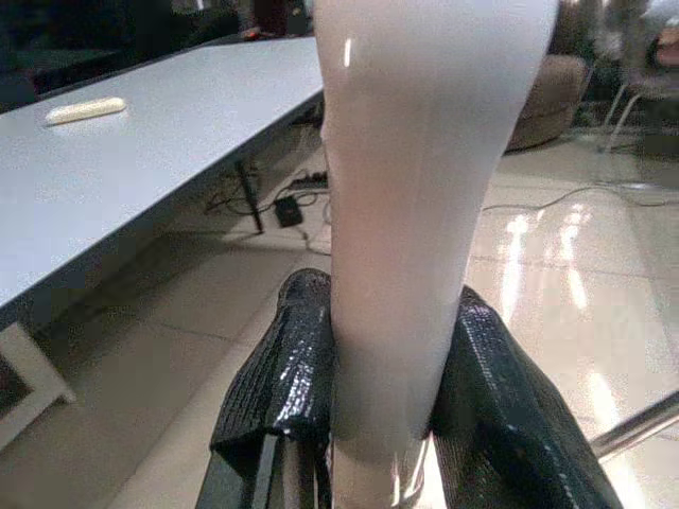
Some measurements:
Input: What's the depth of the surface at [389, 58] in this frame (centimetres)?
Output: 6 centimetres
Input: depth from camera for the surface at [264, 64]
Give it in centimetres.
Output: 89 centimetres
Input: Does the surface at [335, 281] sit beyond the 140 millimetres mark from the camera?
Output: No
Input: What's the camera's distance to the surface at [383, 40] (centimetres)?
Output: 6 centimetres
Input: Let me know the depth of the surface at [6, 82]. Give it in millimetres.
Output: 909 millimetres
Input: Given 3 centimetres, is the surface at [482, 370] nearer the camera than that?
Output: No
